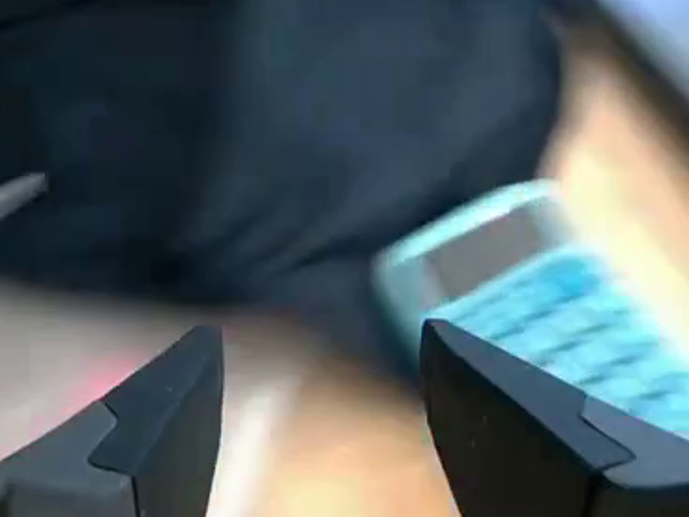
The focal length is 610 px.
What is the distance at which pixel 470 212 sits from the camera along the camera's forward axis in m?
0.35

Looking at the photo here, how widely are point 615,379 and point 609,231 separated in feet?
0.35

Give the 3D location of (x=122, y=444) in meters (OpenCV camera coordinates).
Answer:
(-0.023, 0.019, 0.061)

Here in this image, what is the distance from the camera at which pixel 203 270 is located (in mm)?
289

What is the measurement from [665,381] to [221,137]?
252mm

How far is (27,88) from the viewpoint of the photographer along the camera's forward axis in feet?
1.21

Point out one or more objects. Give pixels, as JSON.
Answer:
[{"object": "backpack", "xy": [214, 96]}]

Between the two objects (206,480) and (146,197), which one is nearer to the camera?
(206,480)

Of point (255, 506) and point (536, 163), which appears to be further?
point (536, 163)

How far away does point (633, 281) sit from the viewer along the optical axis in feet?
1.21

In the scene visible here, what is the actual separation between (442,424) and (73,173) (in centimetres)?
30.3

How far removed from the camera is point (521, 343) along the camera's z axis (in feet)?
1.04

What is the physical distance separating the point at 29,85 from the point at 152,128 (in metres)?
0.10

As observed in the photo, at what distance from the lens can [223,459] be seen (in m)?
0.30

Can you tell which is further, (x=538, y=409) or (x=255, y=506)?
(x=255, y=506)

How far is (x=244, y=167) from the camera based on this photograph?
12.18 inches

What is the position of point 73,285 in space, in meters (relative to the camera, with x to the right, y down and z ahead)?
(-0.149, 0.015, 0.319)

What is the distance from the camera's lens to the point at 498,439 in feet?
0.27
